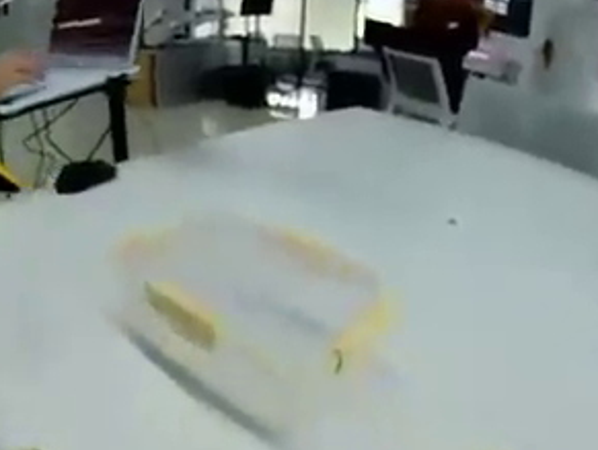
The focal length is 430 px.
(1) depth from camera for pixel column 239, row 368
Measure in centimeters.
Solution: 29.2
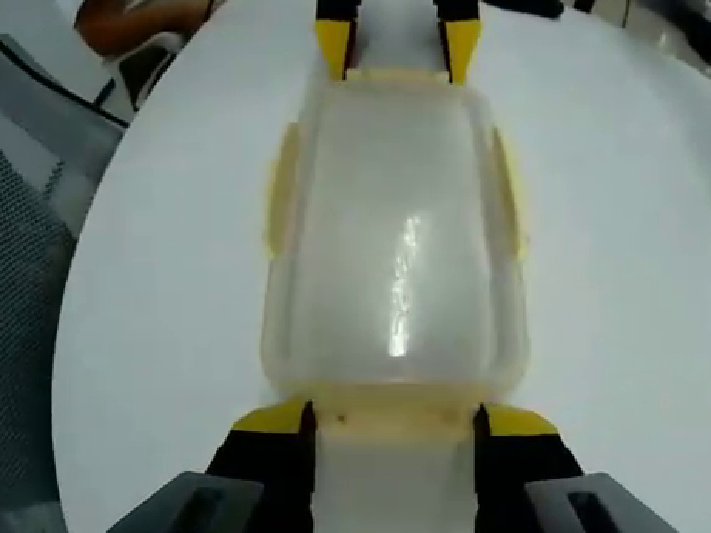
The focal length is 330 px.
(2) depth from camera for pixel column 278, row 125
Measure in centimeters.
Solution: 17.8
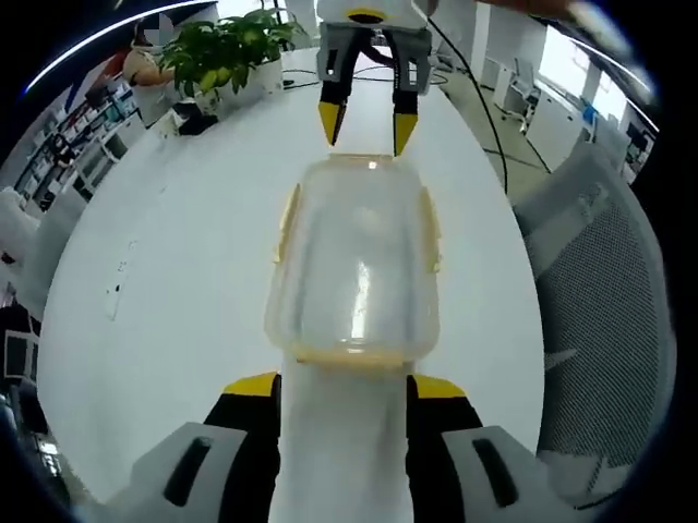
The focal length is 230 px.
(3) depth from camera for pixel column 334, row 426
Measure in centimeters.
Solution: 16.2
